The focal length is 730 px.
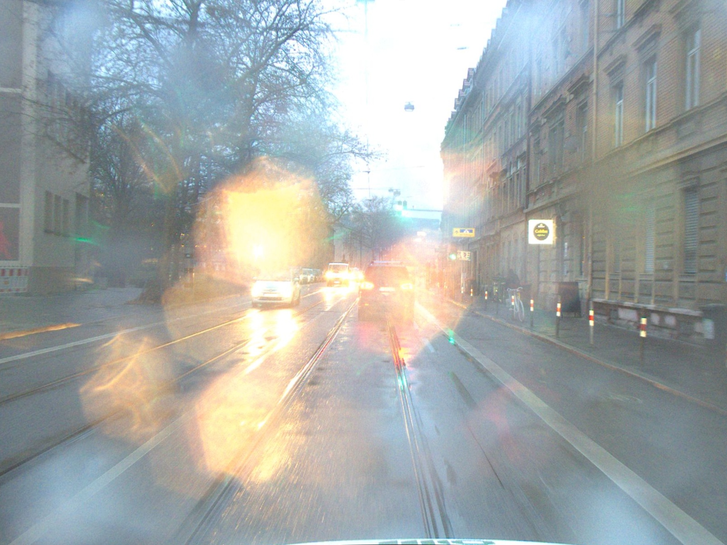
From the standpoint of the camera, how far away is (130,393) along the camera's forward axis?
9.07 m

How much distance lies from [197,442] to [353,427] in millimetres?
1512

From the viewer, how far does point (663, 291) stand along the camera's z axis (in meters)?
18.0

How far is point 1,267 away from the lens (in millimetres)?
26931

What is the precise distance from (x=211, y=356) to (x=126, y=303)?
1544cm

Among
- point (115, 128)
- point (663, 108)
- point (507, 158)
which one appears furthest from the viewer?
point (507, 158)

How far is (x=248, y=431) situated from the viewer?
7.18 metres

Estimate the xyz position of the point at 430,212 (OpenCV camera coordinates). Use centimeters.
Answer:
(415, -352, 4515)

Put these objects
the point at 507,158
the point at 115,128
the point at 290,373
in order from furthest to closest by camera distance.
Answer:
the point at 507,158, the point at 115,128, the point at 290,373

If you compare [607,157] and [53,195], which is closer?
[607,157]

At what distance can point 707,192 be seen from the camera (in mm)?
15545

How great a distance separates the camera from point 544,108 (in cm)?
3185

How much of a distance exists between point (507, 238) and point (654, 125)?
68.8 feet

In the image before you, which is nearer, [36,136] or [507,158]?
[36,136]

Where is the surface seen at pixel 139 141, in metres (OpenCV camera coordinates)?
(-6.61, -3.70, 22.02)

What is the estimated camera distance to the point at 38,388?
906cm

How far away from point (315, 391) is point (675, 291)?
37.0 ft

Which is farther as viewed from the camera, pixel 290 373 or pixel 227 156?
pixel 227 156

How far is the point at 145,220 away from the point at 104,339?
166ft

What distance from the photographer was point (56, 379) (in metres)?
9.87

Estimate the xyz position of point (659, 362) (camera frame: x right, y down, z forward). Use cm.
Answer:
(520, 151, 1269)

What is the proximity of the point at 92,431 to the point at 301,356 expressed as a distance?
20.7 feet

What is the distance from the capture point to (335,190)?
63399 mm
